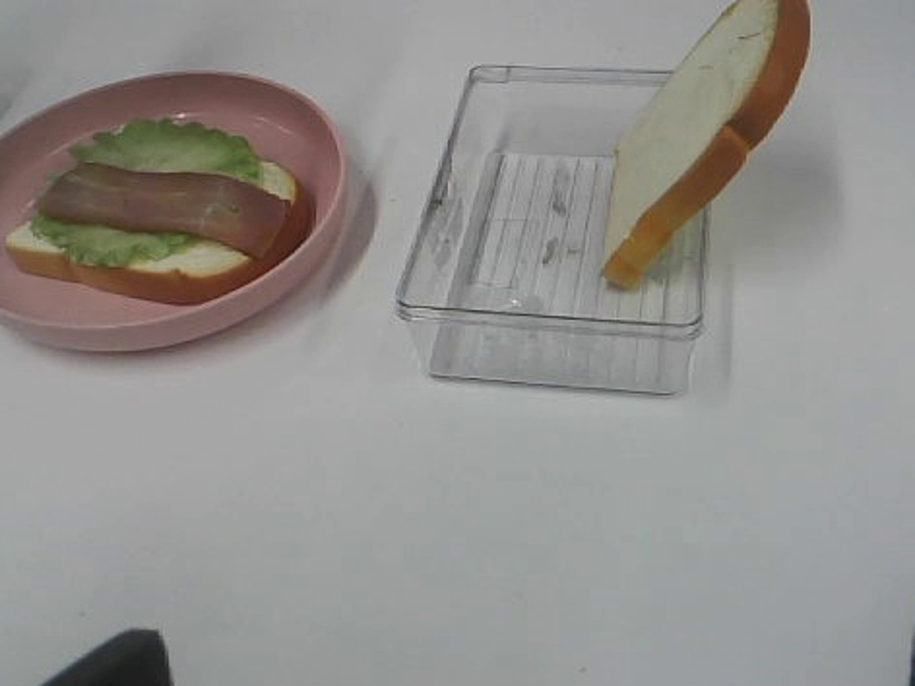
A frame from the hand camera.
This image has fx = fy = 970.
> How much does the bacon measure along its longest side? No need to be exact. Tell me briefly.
12 cm end to end.
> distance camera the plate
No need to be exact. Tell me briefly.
About 48 cm.
